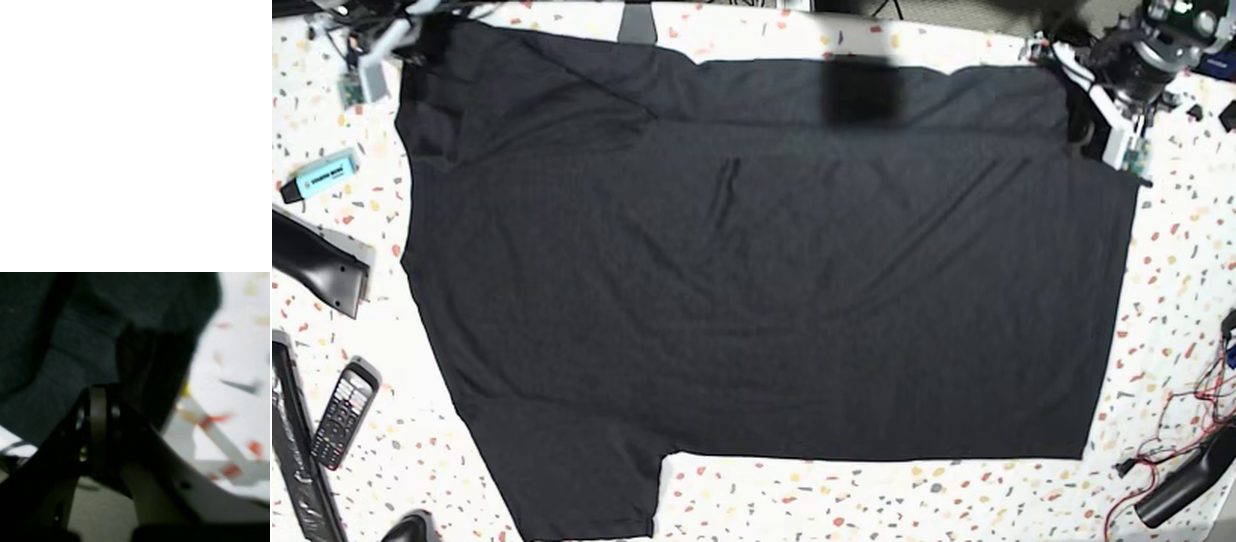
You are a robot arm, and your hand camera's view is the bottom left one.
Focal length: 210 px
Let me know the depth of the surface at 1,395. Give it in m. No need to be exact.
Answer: 0.12 m
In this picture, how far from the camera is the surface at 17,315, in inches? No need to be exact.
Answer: 4 in
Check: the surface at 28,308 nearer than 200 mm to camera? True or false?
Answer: true
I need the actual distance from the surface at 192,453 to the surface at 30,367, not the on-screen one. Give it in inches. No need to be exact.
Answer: 4 in
